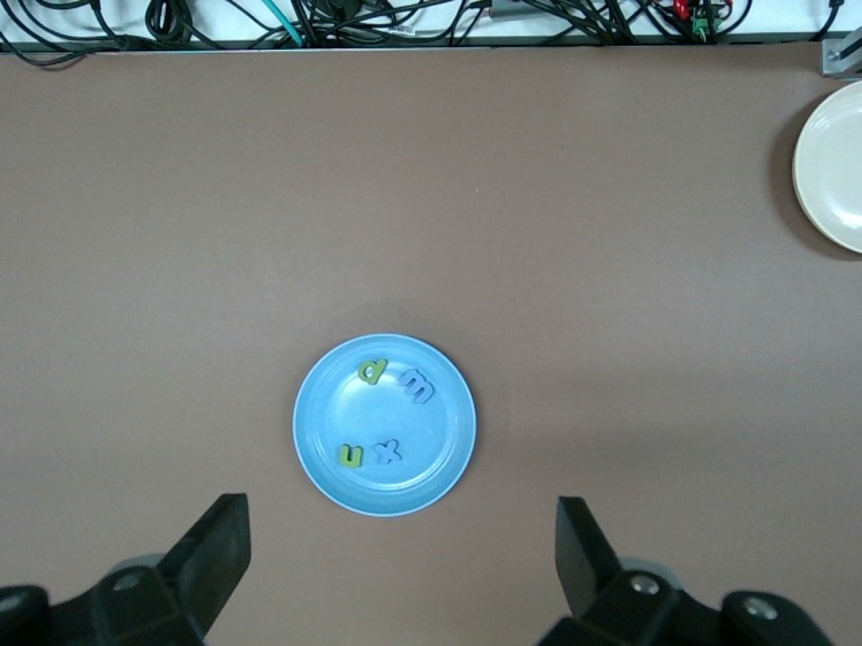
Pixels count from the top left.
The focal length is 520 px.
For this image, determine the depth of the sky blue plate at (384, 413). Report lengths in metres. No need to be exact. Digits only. 0.59
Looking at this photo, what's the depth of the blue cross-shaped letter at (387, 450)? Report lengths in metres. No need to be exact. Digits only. 0.59
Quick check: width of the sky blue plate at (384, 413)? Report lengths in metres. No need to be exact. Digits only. 0.20
